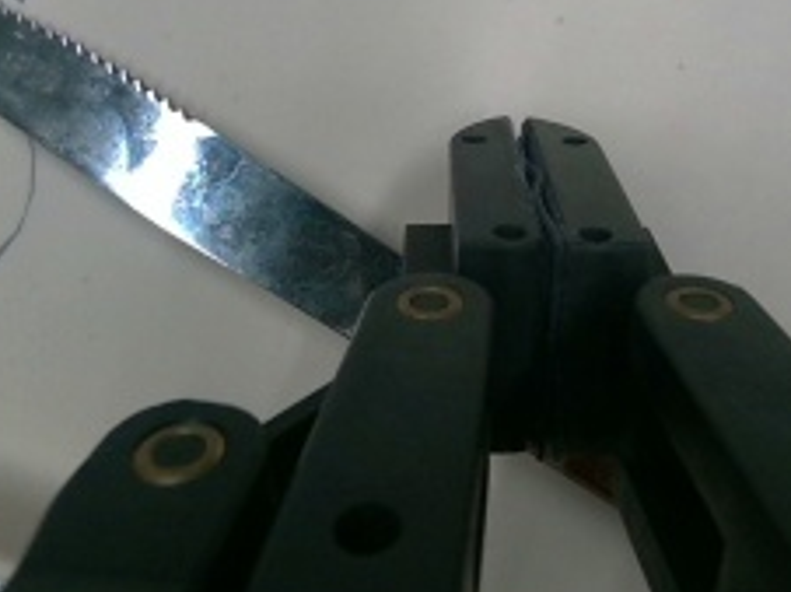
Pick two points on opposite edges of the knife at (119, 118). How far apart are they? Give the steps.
Physical size ~ 1.5 cm
Endpoints: (85, 172), (143, 84)
Size in pixels = sqrt((143 - 85)**2 + (172 - 84)**2) = 105 px
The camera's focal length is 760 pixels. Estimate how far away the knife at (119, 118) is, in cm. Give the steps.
Depth = focal length * physical size / size in pixels = 760 * 1.5 / 105 = 10.9 cm
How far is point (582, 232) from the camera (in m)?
0.081
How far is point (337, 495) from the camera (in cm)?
5.3
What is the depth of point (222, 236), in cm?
10.8
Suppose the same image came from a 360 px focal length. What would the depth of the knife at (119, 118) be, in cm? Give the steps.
Depth = focal length * physical size / size in pixels = 360 * 1.5 / 105 = 5.1 cm
